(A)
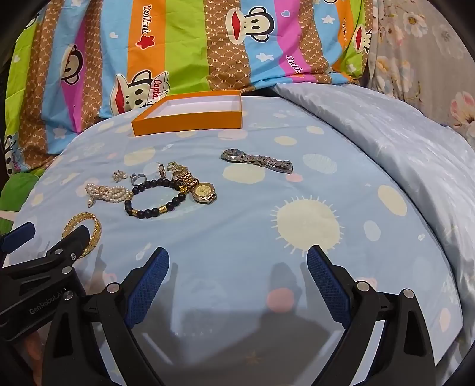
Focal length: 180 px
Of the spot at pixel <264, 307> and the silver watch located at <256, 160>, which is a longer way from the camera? The more distant is the silver watch located at <256, 160>.
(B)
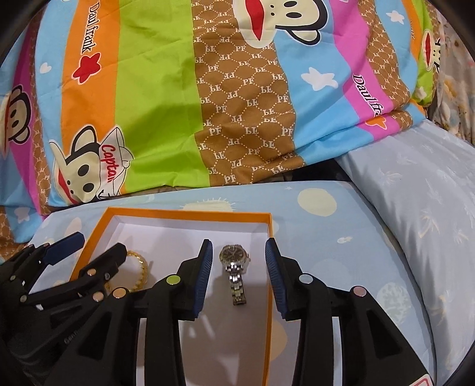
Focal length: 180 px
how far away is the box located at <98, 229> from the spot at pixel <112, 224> About 2.2 cm, straight-line.
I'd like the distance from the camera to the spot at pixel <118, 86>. Its depth is about 21.8 cm.
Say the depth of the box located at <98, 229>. 18.0 cm, roughly.
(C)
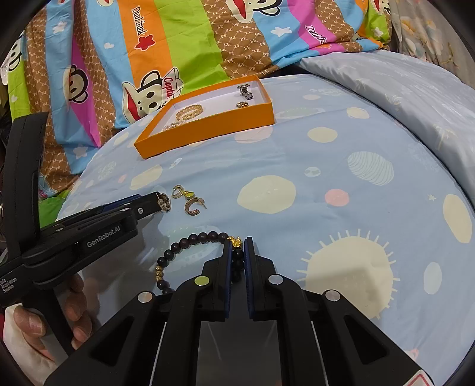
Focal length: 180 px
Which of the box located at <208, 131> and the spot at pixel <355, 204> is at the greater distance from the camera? the box located at <208, 131>
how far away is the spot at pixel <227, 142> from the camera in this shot Somewhere near 22.0 cm.
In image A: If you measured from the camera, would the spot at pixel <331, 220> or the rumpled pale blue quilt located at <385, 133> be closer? It's the spot at pixel <331, 220>.
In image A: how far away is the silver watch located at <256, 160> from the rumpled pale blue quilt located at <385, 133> That's roughly 29.2 cm.
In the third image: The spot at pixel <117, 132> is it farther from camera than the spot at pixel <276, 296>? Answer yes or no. Yes
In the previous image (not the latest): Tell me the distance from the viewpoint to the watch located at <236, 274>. Roughly 15.2 cm.
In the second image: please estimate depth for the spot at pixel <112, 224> It's roughly 20.0 cm from the lens.
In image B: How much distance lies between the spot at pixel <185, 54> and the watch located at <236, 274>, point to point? Estimated: 31.2 cm.
